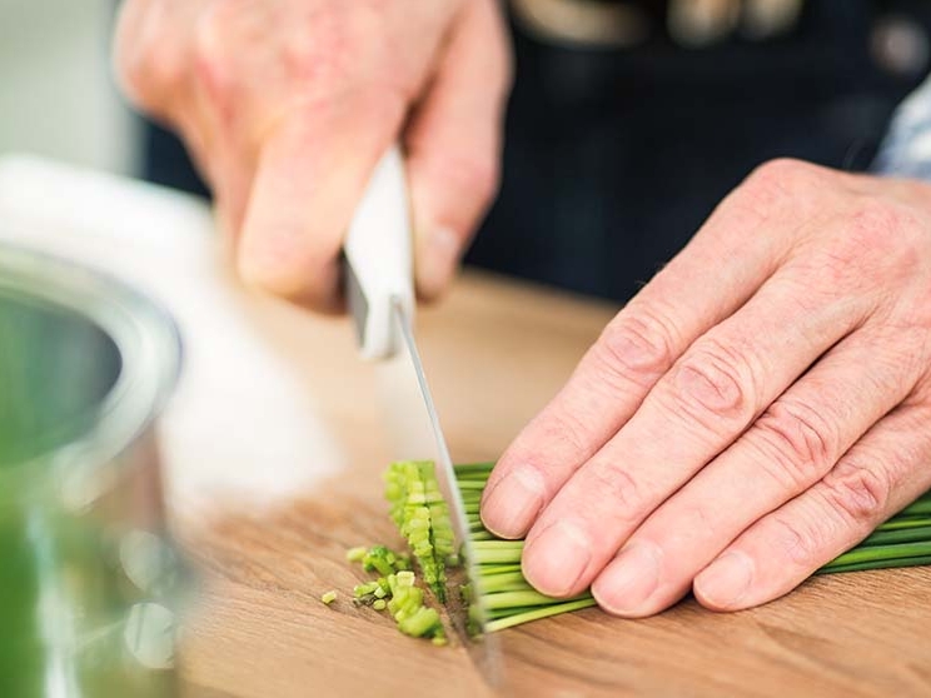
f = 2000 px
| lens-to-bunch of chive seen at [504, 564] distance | 389 millimetres |
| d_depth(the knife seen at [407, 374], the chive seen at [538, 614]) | 63 millimetres |
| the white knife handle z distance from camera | 447 millimetres |
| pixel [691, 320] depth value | 407 millimetres |
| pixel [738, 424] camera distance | 396 millimetres |
